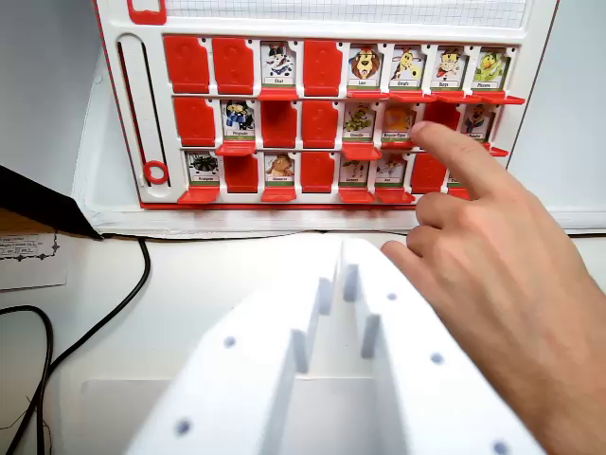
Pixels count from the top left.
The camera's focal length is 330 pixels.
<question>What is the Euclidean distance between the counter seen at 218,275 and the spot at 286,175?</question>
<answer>10.5 cm</answer>
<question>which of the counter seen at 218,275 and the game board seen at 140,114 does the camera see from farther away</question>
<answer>the counter</answer>
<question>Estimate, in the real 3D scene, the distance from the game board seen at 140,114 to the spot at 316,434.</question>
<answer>27.2 cm</answer>
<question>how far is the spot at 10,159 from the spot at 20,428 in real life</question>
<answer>19.2 cm</answer>
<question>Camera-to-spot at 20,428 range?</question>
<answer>22.9 cm</answer>
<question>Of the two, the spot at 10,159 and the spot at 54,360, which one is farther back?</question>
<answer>the spot at 54,360</answer>
